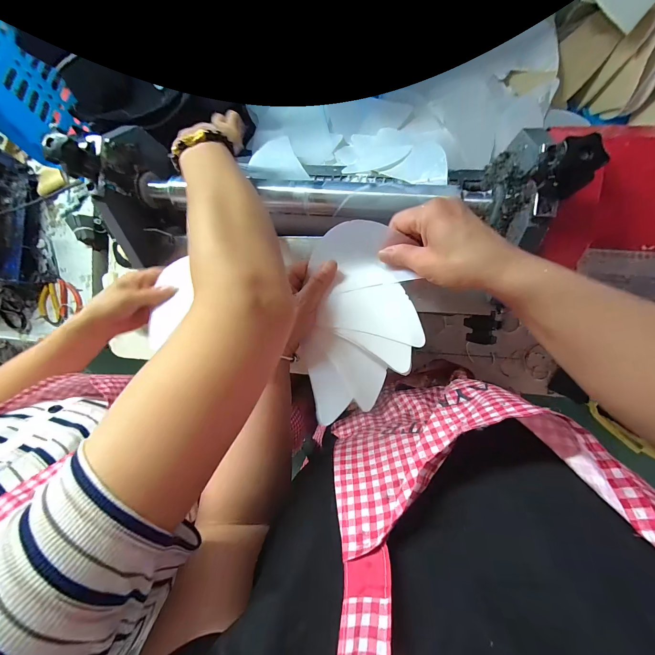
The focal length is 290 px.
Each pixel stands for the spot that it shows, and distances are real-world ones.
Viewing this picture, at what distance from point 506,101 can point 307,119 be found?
0.357 m

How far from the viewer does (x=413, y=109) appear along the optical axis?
0.501 m

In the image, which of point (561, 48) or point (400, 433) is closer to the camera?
point (400, 433)

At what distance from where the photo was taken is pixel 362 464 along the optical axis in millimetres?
219

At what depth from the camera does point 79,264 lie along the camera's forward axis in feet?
2.267

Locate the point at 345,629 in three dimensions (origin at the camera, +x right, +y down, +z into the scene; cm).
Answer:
(0.9, 15.0, 14.4)

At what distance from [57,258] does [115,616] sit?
2.728ft

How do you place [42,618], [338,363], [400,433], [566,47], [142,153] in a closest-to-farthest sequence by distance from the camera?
[42,618], [400,433], [338,363], [142,153], [566,47]

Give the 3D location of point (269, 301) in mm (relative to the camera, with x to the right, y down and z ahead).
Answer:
(-40, -18, 201)

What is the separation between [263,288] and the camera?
20.2 centimetres

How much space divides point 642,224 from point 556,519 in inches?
15.56

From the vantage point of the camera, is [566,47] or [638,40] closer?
[638,40]

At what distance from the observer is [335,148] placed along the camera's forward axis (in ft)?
1.747

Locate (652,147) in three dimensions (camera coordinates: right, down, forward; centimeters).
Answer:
(37.5, -20.7, 33.4)

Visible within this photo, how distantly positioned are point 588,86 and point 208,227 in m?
0.689

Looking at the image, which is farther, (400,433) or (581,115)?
(581,115)

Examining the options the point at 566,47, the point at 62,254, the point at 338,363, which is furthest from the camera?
the point at 62,254

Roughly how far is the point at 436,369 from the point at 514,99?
494mm

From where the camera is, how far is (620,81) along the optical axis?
1.507 ft

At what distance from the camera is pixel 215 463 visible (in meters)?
0.197

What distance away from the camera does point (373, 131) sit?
0.524m

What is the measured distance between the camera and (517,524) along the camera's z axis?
0.156 metres

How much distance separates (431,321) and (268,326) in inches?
17.67
